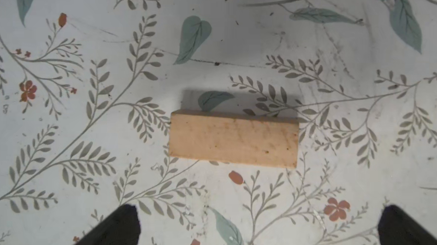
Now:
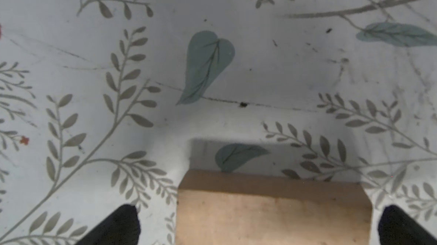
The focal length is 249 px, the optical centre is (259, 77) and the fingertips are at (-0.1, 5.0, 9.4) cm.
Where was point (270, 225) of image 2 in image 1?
[230, 138]
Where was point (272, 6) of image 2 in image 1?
out of view
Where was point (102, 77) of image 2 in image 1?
[127, 47]
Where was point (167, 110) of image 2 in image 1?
[167, 68]
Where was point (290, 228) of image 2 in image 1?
[244, 140]
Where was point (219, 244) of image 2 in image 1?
[196, 152]
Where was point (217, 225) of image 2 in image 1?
[196, 138]
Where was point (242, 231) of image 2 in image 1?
[212, 143]
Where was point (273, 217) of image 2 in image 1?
[232, 132]
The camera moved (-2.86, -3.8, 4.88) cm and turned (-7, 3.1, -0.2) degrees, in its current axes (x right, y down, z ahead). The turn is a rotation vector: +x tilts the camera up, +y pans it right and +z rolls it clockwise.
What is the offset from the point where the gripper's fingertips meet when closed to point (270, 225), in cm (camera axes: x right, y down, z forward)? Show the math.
Same point in image 1: (230, 138)
Lens distortion: small
Corrected for the turn = (230, 138) rotated by (7, -3.1, 0.2) degrees = (217, 107)
Shift in y = 107 - 225 = -118 px
Pixels from centre = 107 - 77 = 30 px
Depth = (focal length * move down - pixels from centre * move ahead) / shift = (249 * (-3.8) - 30 * 4.88) / (-118) = (-946.2 - 146.4) / (-118) = -1092.6 / (-118) = 9.3 cm
Right of the camera ≈ 0.4 cm
Down from the camera ≈ 5.2 cm
Offset = (right, down, depth) - fingertips = (0.4, 5.2, 9.3) - (-0.1, 5.0, 9.4) = (0.5, 0.2, -0.1) cm
Between the fingers? yes
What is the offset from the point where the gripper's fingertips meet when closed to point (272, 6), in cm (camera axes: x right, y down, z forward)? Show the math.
Same point in image 1: out of view, so can't triangulate
Depth ≈ 9.9 cm
Right of the camera = (x - centre x) * depth / focal length = (272 - 259) * 9.9 / 249 = 0.5 cm
Down from the camera = (y - centre y) * depth / focal length = (6 - 77) * 9.9 / 249 = -2.8 cm
Offset = (right, down, depth) - fingertips = (0.5, -2.8, 9.9) - (-0.1, 5.0, 9.4) = (0.6, -7.8, 0.5) cm
Between the fingers? no
